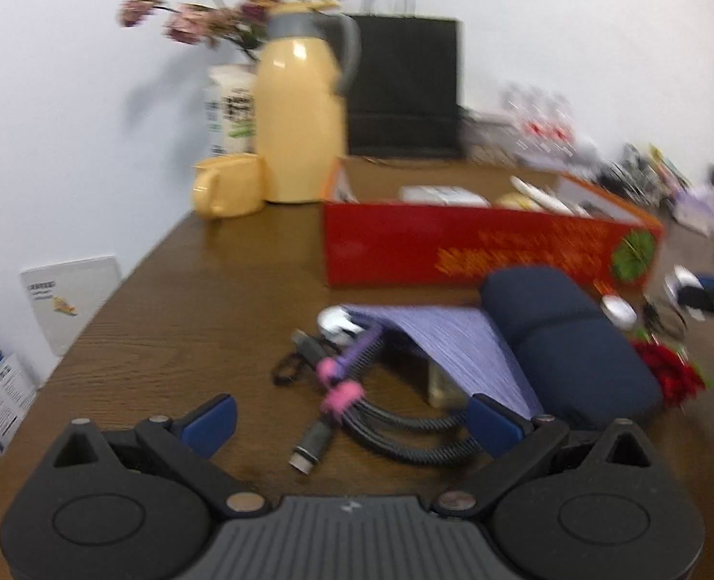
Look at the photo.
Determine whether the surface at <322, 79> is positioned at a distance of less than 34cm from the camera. No.
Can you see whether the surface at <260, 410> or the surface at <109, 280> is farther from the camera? The more distant is the surface at <109, 280>.
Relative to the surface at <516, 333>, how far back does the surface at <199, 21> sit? Just about 21cm.
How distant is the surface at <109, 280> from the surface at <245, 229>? I'd say 66cm.
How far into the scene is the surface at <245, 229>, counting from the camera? It's 43cm away.
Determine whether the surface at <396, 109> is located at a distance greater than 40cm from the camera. Yes.
